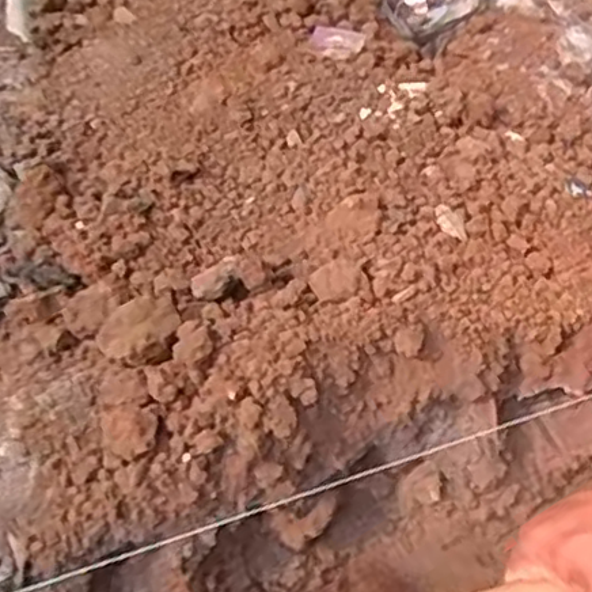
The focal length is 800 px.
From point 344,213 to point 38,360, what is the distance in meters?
0.310

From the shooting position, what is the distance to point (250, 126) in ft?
2.771

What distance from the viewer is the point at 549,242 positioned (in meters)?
0.781

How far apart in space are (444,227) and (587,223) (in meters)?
0.160

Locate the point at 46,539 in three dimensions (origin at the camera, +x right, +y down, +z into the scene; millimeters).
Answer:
(-190, 185, 654)

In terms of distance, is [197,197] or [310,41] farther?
[310,41]

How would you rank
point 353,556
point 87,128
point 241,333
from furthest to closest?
point 87,128 → point 353,556 → point 241,333

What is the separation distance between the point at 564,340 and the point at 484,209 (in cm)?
15.4

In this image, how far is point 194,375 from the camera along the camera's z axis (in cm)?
68.4

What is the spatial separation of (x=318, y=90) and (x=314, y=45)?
0.391ft

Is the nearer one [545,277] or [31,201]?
[545,277]

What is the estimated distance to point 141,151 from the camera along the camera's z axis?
858 millimetres

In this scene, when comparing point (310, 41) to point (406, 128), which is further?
point (310, 41)

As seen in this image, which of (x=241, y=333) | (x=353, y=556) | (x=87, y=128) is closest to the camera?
(x=241, y=333)

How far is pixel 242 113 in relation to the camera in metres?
0.853

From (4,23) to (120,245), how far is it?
0.447m

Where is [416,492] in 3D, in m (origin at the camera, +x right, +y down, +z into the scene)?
(0.111, 0.178, 0.757)

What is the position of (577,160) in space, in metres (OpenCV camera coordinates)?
(0.312, -0.149, 0.865)

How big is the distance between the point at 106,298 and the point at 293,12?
17.48 inches

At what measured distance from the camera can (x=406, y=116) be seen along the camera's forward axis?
850 mm

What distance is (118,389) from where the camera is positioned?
27.02 inches

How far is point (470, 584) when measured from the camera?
2.605 ft

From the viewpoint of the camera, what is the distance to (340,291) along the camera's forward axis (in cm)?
71.3
